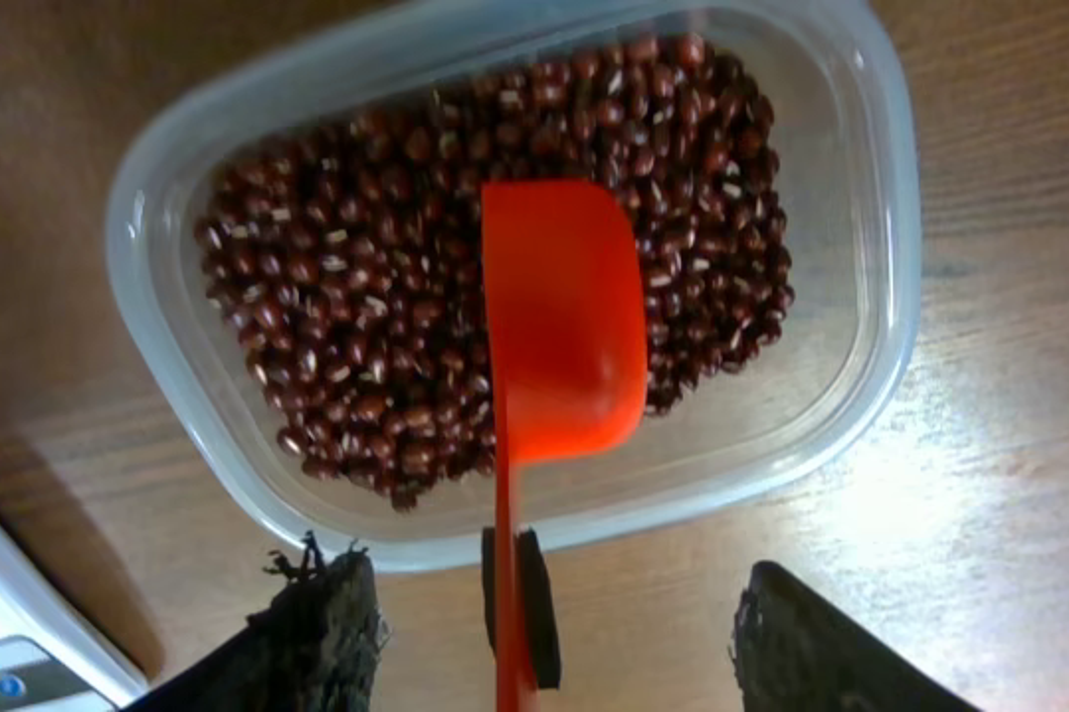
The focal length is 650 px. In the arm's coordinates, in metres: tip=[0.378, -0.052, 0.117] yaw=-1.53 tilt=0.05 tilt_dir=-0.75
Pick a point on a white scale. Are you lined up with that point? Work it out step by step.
White scale: at (28, 659)
Spot straight below the gripper: (556, 312)
Offset right in the image ~ -0.204 m
Offset up in the image ~ -0.134 m
Image right, in the arm's axes = (cos(yaw), sin(yaw)) = (cos(-1.53), sin(-1.53)) = (0.041, -0.999)
Image up, in the arm's axes = (-sin(yaw), cos(yaw)) = (0.999, 0.041)
Move = offset right * image right + offset up * image up = -0.204 * (0.041, -0.999) + (-0.134) * (0.999, 0.041) = (-0.142, 0.198) m
Target = tip + move = (0.378, -0.052) + (-0.142, 0.198) = (0.236, 0.146) m
Distance to move = sqrt((-0.142)**2 + 0.198**2) = 0.244 m
Lined up (within 0.02 m)? 0.244 >= 0.02, so no
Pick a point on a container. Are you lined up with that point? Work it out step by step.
Container: at (856, 317)
Spot straight below the gripper: (556, 312)
Offset right in the image ~ 0.066 m
Offset up in the image ~ 0.022 m
Image right, in the arm's axes = (cos(yaw), sin(yaw)) = (cos(-1.53), sin(-1.53)) = (0.041, -0.999)
Image up, in the arm's axes = (-sin(yaw), cos(yaw)) = (0.999, 0.041)
Move = offset right * image right + offset up * image up = 0.066 * (0.041, -0.999) + 0.022 * (0.999, 0.041) = (0.025, -0.065) m
Target = tip + move = (0.378, -0.052) + (0.025, -0.065) = (0.403, -0.117) m
Distance to move = sqrt(0.025**2 + (-0.065)**2) = 0.070 m
Lined up (within 0.02 m)? 0.070 >= 0.02, so no
